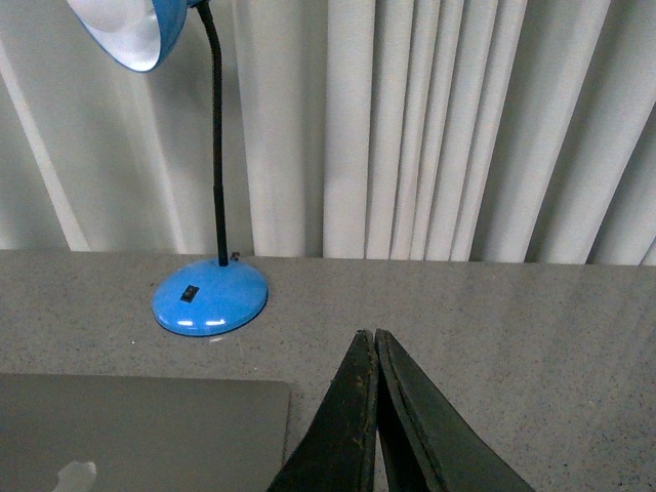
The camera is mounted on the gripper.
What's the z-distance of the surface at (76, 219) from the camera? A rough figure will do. 0.58 m
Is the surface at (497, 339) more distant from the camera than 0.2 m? yes
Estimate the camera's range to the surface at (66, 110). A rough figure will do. 0.51 m
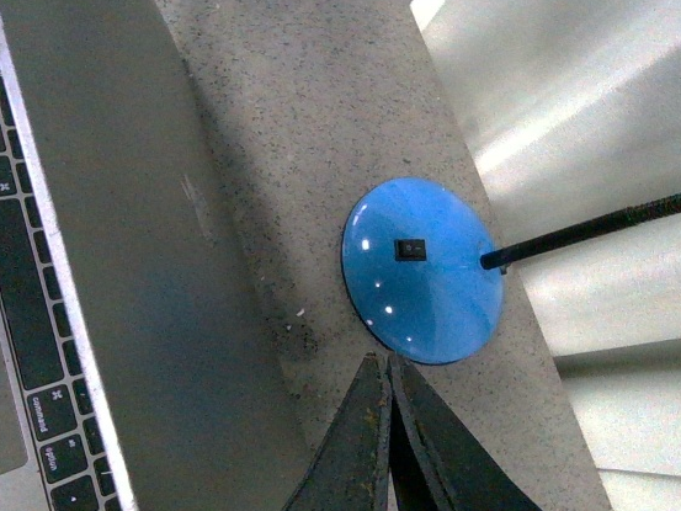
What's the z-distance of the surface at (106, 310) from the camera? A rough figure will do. 0.09 m
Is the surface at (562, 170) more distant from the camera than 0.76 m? no
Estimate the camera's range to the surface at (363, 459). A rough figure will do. 0.07 m
